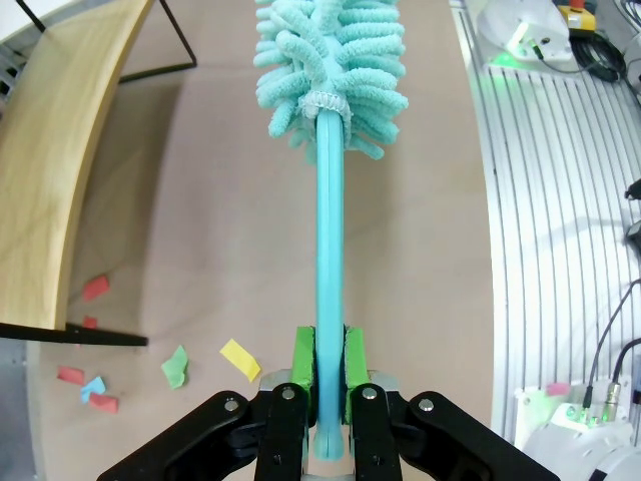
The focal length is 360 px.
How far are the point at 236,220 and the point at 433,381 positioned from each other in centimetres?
28.3

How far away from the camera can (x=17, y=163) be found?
0.280 meters

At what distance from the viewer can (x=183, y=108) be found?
46.4 centimetres

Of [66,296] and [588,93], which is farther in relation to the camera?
[588,93]

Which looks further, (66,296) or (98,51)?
(98,51)

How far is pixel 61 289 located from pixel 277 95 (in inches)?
9.80

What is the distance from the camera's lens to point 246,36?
0.490 meters

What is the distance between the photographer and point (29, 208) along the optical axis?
10.38 inches

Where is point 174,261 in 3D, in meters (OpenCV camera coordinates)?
(-0.180, 0.017, 0.410)

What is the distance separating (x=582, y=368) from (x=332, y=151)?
578 mm

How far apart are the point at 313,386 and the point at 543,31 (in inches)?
30.13

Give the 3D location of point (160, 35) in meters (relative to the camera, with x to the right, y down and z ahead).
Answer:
(-0.286, -0.367, 0.513)

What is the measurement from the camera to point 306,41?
0.421 ft

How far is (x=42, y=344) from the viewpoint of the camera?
0.397 m

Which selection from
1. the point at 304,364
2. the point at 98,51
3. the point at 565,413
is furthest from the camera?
the point at 565,413

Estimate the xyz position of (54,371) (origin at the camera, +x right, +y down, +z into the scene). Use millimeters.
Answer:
(-379, 174, 386)

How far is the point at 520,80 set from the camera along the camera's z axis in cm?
60.0

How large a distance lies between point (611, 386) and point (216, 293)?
578 mm

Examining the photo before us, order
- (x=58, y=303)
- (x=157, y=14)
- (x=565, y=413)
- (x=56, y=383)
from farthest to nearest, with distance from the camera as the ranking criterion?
(x=157, y=14) > (x=565, y=413) > (x=56, y=383) > (x=58, y=303)

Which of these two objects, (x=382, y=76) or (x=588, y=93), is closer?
(x=382, y=76)

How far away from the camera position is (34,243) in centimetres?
25.4

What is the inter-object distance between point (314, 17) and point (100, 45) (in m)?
0.331

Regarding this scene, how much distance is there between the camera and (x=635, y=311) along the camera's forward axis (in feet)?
1.548
